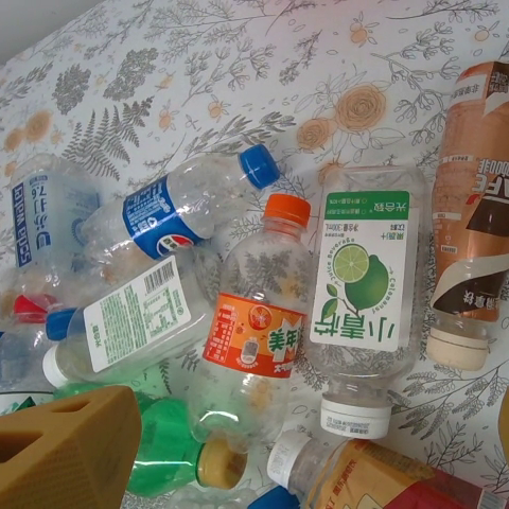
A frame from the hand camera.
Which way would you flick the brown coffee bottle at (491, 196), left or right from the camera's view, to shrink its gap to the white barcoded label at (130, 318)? left
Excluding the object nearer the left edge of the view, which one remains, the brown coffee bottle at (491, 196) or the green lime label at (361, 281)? the brown coffee bottle
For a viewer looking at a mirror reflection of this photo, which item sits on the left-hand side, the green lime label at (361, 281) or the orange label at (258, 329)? the green lime label
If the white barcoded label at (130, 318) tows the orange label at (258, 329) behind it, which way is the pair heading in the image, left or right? left
